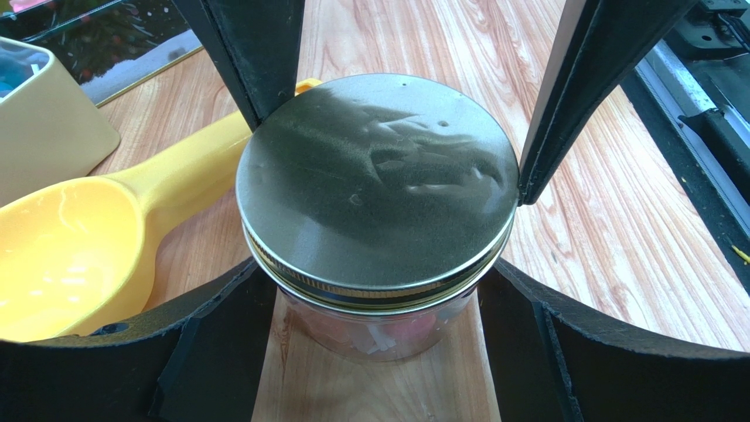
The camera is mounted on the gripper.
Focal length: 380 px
Q1. how far from the lid are the gripper tips right now
I need it in cm. Just the number.
A1. 5.5

Q2. How long is a straight line from the fingertips to the yellow scoop in cm? Just the number.
A2. 11.8

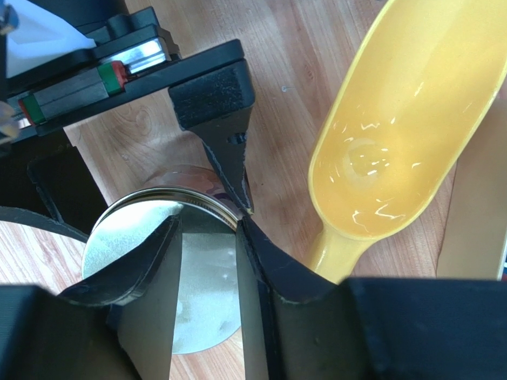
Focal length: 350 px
Q3. how far from the gold tin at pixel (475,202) are the gripper tips right now
I need it in cm. Just the number.
A3. 13.9

Q4. How long is a straight line from the fingertips to the yellow scoop in cm? Just the number.
A4. 10.8

